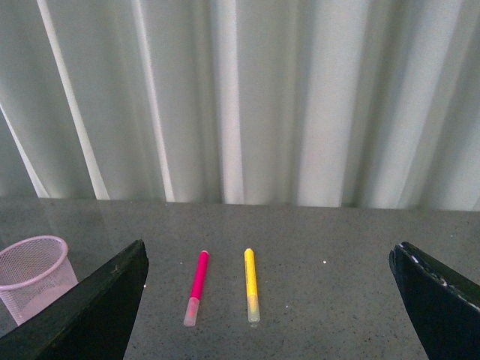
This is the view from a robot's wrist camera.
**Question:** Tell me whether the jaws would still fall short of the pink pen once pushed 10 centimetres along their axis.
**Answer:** yes

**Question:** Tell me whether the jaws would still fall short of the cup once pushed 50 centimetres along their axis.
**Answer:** no

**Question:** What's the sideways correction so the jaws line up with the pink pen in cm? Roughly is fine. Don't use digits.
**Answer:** left: seven centimetres

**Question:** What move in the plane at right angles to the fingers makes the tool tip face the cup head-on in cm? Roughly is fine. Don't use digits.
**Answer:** left: twenty-eight centimetres, down: twenty-one centimetres

